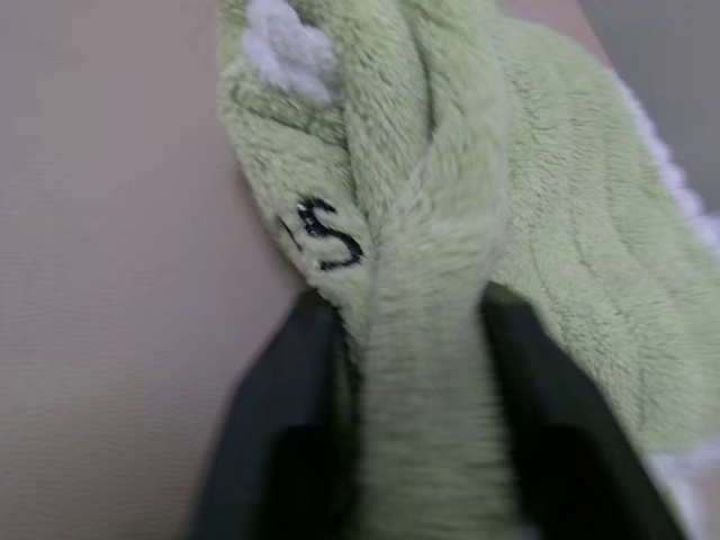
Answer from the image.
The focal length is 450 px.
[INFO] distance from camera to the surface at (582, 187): 11.6 cm.
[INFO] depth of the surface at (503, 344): 6.6 cm.
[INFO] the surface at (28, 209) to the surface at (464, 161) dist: 7.9 cm.
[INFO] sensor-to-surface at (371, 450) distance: 6.3 cm.
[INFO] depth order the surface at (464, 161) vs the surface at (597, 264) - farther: The surface at (597, 264).
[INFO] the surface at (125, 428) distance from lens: 7.7 cm.
